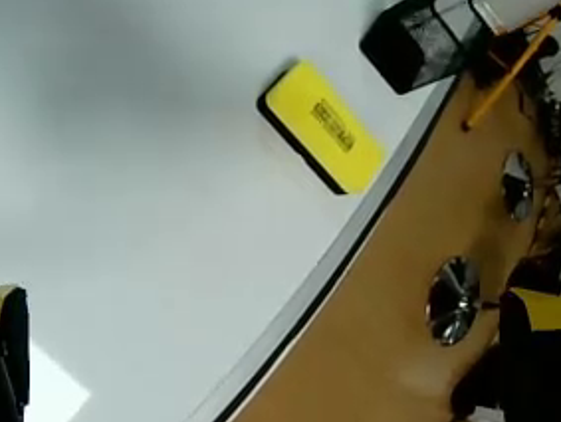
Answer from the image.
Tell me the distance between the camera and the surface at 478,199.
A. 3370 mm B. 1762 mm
B

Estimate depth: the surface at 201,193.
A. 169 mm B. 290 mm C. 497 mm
B

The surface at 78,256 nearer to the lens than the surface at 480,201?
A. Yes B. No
A

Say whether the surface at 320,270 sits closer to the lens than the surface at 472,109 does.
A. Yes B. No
A

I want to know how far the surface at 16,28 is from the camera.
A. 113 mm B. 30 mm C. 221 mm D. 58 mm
C

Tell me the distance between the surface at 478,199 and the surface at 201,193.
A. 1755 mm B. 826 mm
A

